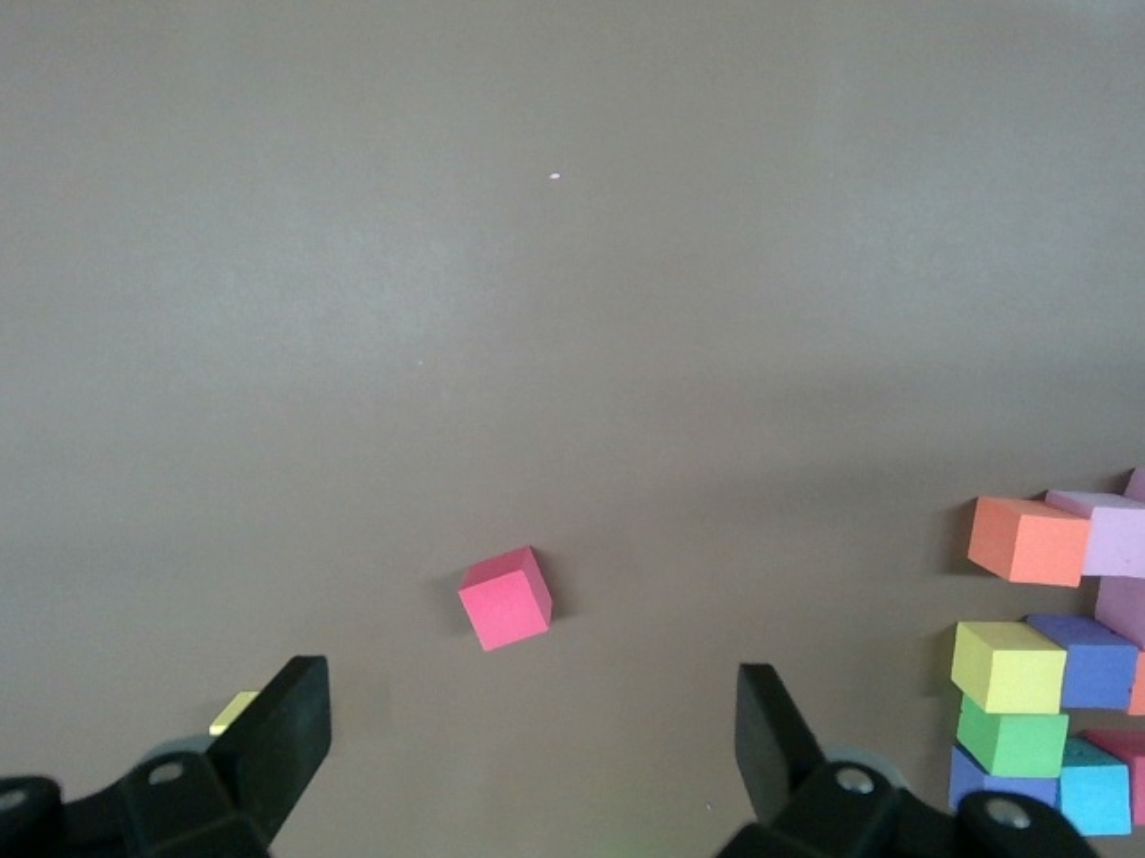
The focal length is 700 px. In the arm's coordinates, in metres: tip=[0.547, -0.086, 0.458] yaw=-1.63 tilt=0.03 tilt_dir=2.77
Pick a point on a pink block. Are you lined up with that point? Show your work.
Pink block: at (507, 599)
Going straight down, the gripper lands at: (572, 443)
Gap right in the image ~ -0.057 m
Gap up in the image ~ -0.126 m
Image right, in the arm's axes = (cos(yaw), sin(yaw)) = (cos(-1.63), sin(-1.63)) = (-0.059, -0.998)
Image up, in the arm's axes = (-sin(yaw), cos(yaw)) = (0.998, -0.059)
Move = gap right * image right + gap up * image up = -0.057 * (-0.059, -0.998) + (-0.126) * (0.998, -0.059) = (-0.122, 0.064) m
Goal = tip + move = (0.547, -0.086) + (-0.122, 0.064) = (0.425, -0.022) m
Length of the move = sqrt((-0.122)**2 + 0.064**2) = 0.138 m
Lined up (within 0.02 m)? 0.138 >= 0.02, so no
